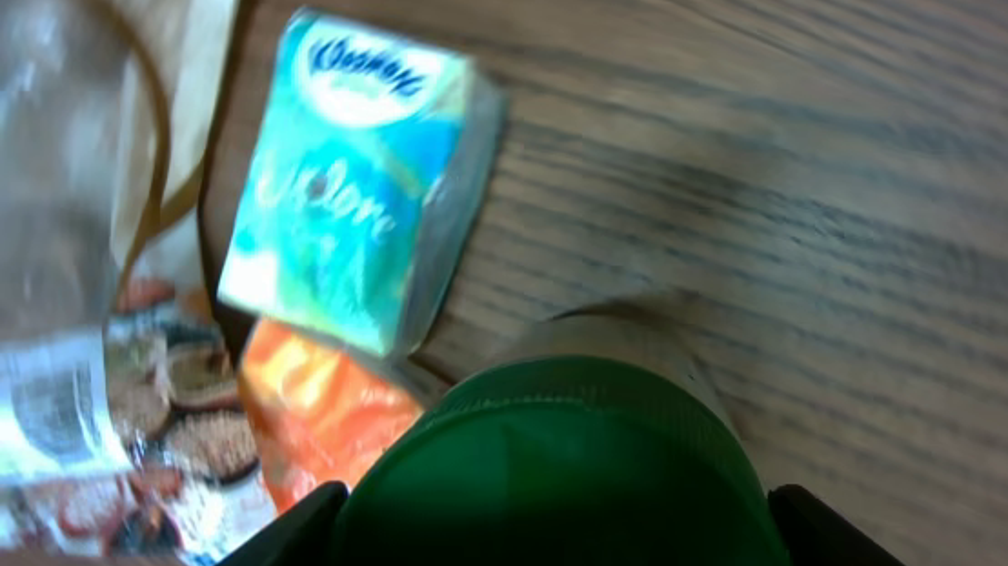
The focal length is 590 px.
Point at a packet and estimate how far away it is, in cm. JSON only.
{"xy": [333, 410], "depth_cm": 14.6}
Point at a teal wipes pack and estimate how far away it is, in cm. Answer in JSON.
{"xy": [383, 121], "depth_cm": 13.4}
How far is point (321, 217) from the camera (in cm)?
13.6
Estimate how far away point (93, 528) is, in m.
0.15
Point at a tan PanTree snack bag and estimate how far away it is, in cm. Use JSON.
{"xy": [131, 477], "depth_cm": 14.1}
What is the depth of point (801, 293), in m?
0.15
